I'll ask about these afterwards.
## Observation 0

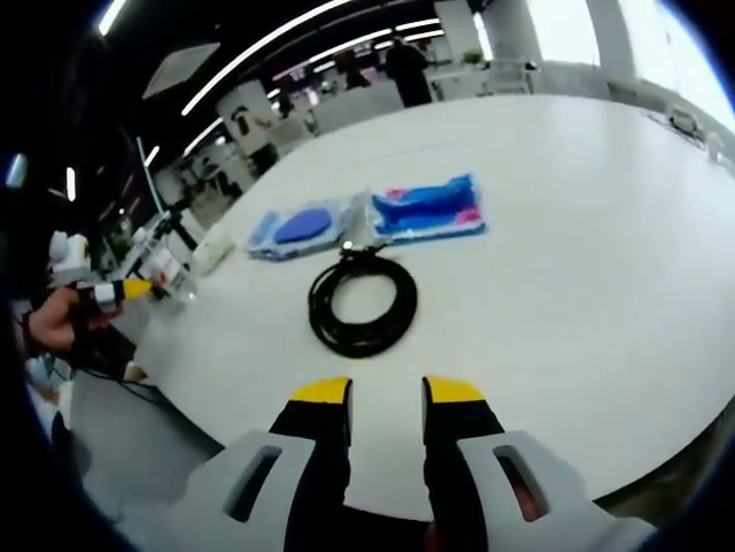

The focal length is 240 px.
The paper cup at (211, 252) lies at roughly 0.394 metres from the camera.
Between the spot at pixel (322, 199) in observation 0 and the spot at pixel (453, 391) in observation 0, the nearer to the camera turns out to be the spot at pixel (453, 391) in observation 0.
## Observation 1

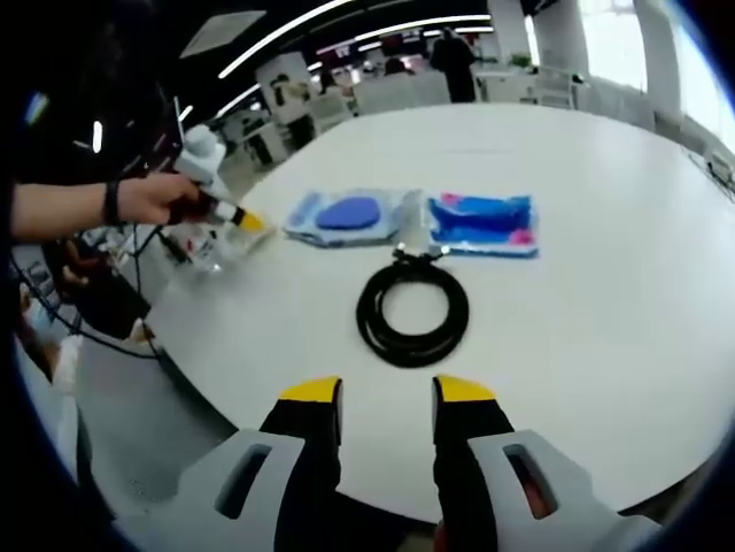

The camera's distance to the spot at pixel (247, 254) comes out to 0.393 metres.
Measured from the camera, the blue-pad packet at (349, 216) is 0.349 metres away.
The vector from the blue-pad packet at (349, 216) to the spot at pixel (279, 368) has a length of 0.228 metres.
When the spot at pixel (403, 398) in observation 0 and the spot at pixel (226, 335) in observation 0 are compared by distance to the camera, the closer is the spot at pixel (403, 398) in observation 0.
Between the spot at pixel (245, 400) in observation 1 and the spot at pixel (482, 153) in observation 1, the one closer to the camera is the spot at pixel (245, 400) in observation 1.
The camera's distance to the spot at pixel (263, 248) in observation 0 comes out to 0.354 metres.
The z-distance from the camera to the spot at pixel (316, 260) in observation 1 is 0.322 metres.
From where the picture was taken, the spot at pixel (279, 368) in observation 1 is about 0.219 metres away.
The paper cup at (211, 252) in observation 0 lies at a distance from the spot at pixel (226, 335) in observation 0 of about 0.219 metres.
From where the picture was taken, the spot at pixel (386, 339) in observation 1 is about 0.204 metres away.
